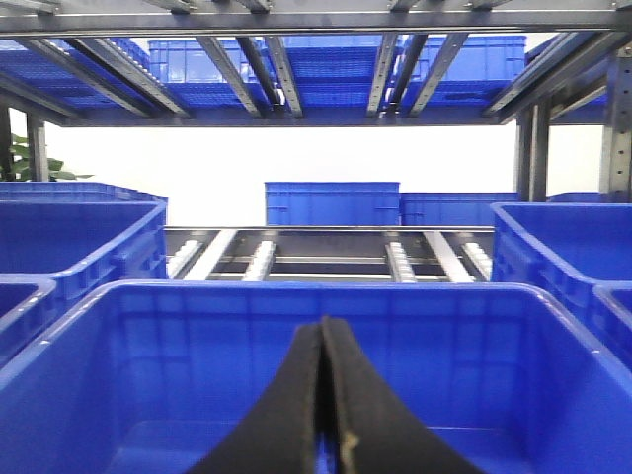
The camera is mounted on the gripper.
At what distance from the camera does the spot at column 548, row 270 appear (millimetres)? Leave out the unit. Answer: 525
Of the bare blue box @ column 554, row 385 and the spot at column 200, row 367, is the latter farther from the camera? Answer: yes
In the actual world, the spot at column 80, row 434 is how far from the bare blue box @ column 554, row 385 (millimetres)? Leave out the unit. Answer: 395
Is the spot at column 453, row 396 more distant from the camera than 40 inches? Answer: no
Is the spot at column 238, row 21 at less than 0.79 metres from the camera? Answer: no
